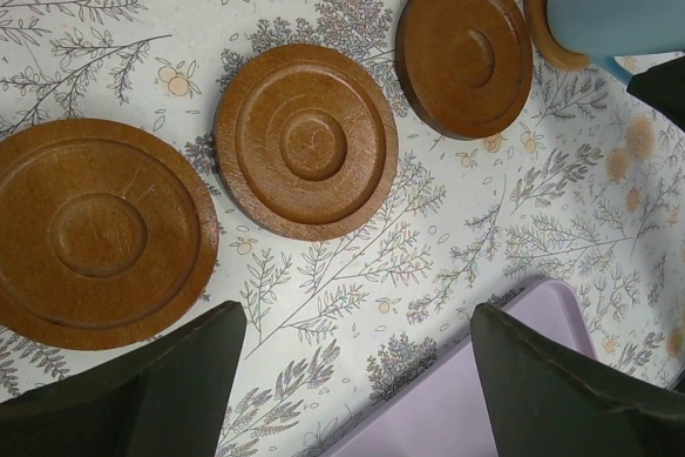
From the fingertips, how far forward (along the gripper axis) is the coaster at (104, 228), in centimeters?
The gripper's remaining advance to be level with the coaster at (104, 228) is 6.9 centimeters.
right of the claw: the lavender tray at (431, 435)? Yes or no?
yes
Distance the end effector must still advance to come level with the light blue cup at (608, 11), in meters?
The approach depth from the fingertips to the light blue cup at (608, 11) is about 0.221 meters.
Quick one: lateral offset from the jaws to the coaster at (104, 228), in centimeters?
The side-to-side move that centers the gripper on the coaster at (104, 228) is 12.3 centimeters to the left.
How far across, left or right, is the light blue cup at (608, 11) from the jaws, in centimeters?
Compared with the fingertips, the light blue cup at (608, 11) sits off to the side by 15.8 centimeters to the right.
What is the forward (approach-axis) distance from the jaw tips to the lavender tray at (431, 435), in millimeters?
The along-axis distance from the fingertips to the lavender tray at (431, 435) works out to 26 millimeters.
